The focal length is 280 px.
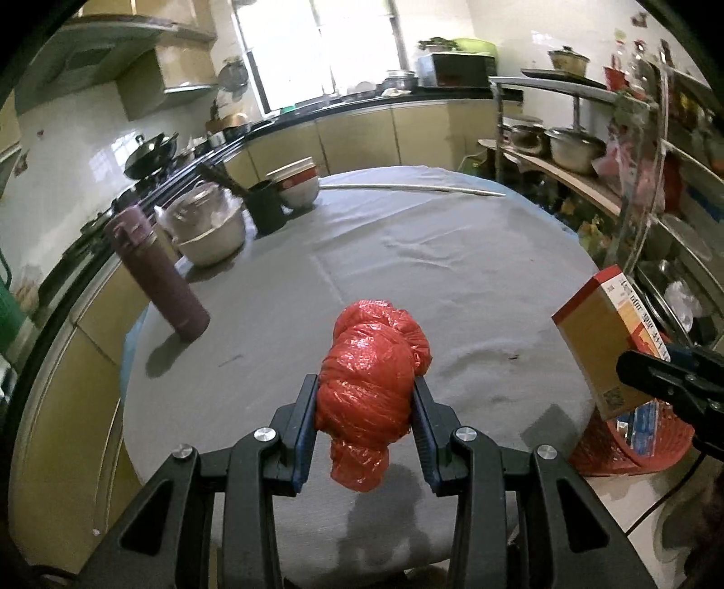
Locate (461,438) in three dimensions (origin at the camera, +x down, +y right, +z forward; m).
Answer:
(0.039, 0.031, 0.075)

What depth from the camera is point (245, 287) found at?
444mm

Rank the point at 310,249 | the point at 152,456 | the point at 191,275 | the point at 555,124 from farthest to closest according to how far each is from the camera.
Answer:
the point at 555,124 → the point at 191,275 → the point at 310,249 → the point at 152,456

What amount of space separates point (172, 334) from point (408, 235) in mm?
441

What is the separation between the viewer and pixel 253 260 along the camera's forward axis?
501 mm

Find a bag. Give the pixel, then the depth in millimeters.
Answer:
[373,385], 100 millimeters

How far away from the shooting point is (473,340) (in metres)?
0.285

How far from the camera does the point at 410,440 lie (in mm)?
227

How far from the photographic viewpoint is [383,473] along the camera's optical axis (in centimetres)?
10.4

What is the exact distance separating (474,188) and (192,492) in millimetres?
652

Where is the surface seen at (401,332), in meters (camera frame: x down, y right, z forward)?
(0.010, 0.018, 0.125)

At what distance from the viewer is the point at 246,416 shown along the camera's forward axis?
0.273m

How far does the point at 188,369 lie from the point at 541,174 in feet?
4.512

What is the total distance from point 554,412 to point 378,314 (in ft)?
0.701

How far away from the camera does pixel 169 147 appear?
34.21 inches

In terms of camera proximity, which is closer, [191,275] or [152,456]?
[152,456]

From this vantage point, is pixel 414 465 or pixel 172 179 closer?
pixel 414 465

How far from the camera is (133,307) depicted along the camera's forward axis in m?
0.529
